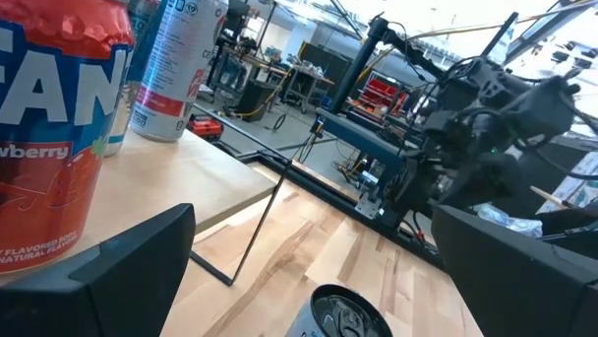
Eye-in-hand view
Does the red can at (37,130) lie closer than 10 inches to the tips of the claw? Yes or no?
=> Yes.
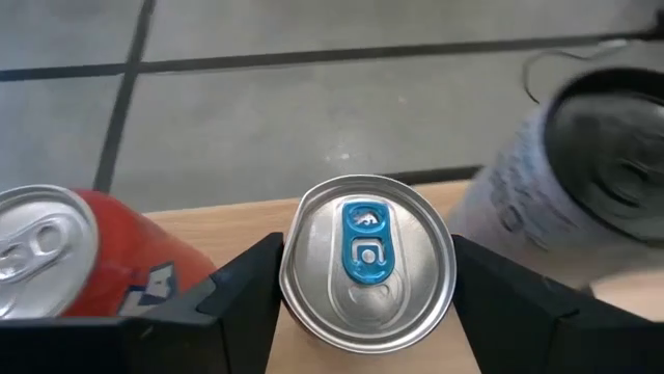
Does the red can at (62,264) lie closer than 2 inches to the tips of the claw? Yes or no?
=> No.
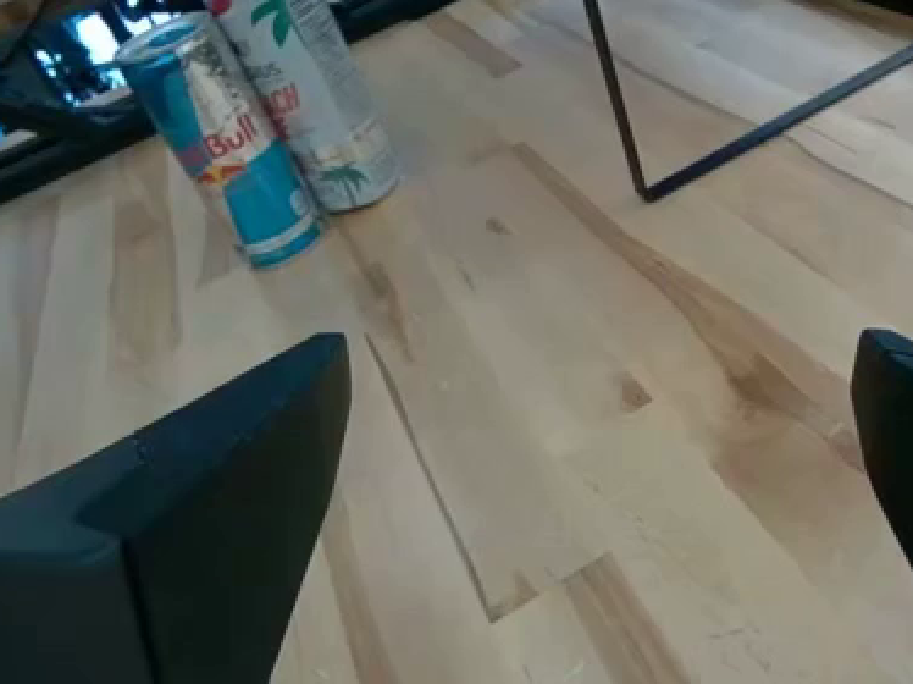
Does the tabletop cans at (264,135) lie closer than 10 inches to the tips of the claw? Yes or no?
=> No.
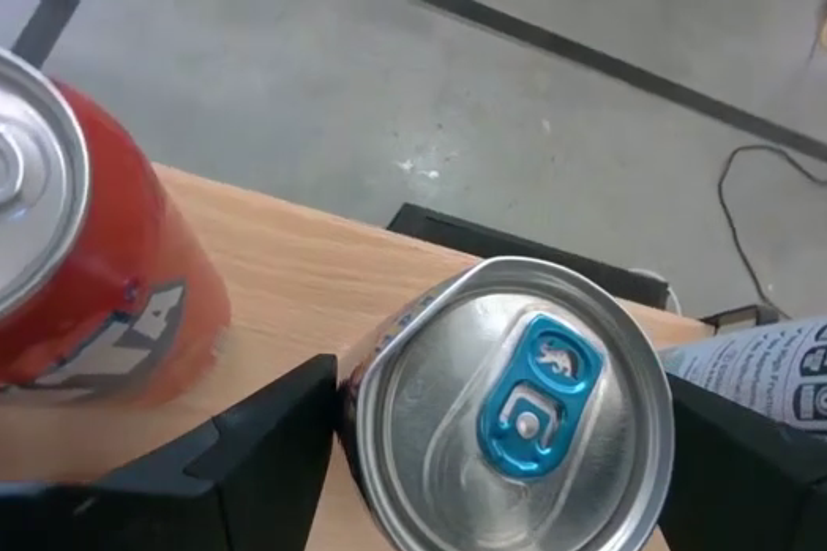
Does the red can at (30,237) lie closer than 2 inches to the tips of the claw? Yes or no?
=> No.
